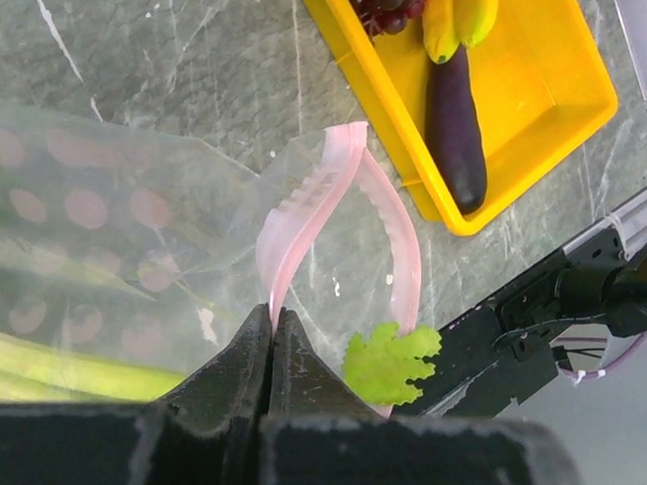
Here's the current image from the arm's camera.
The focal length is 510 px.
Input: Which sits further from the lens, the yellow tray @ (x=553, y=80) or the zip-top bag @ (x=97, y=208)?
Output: The yellow tray.
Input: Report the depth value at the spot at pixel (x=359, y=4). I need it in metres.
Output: 0.419 metres.
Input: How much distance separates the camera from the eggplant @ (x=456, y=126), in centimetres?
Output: 45.8 centimetres.
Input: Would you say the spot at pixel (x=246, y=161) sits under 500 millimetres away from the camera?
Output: Yep.
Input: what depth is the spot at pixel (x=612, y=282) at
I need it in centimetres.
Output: 50.3 centimetres.
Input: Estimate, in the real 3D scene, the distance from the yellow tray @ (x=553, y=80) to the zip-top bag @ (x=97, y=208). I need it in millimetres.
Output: 481 millimetres.
